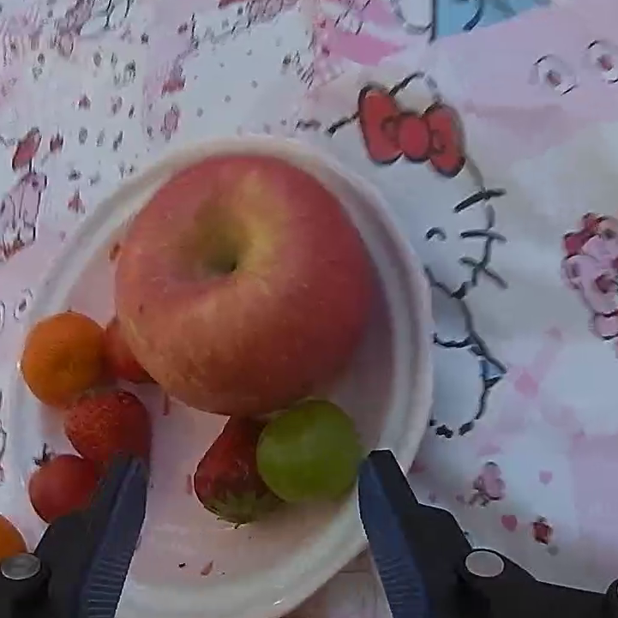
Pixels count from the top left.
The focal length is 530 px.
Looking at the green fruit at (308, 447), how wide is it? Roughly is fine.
3 centimetres
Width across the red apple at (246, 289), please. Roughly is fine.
7 centimetres
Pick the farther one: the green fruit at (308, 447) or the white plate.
the white plate
